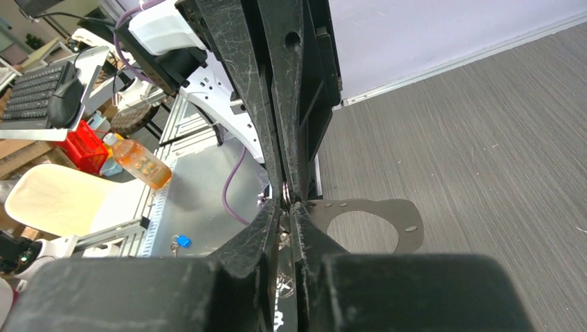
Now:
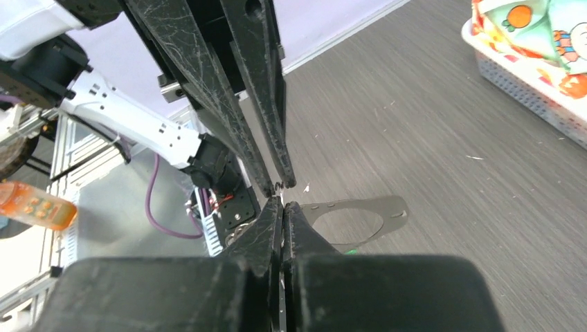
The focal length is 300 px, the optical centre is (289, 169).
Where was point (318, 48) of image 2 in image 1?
[424, 71]
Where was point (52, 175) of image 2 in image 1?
[161, 141]
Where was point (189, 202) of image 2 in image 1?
[262, 194]
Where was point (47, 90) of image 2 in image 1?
[171, 79]
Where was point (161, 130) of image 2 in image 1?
[249, 125]
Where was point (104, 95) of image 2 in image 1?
[210, 88]
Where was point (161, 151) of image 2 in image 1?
[246, 142]
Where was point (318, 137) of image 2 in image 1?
[400, 163]
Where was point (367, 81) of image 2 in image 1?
[470, 116]
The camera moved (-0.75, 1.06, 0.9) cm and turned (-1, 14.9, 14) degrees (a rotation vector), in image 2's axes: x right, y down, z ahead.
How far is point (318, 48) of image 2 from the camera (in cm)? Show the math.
Match in image 1: (424, 71)
Lens distortion: small
With the camera's turn undone = (424, 71) rotated by (1, -14.9, -14) degrees = (314, 53)
Shift in y = 53 - 48 = 5 px, too small to triangulate
Depth by eye ≈ 76.4 cm
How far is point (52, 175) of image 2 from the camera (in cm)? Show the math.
Match in image 1: (161, 141)
Lens distortion: small
With the camera's turn undone = (161, 141) rotated by (1, -14.9, -14) degrees = (51, 178)
Shift in y = 178 - 175 = 3 px, too small to triangulate
Depth by eye ≈ 91.1 cm
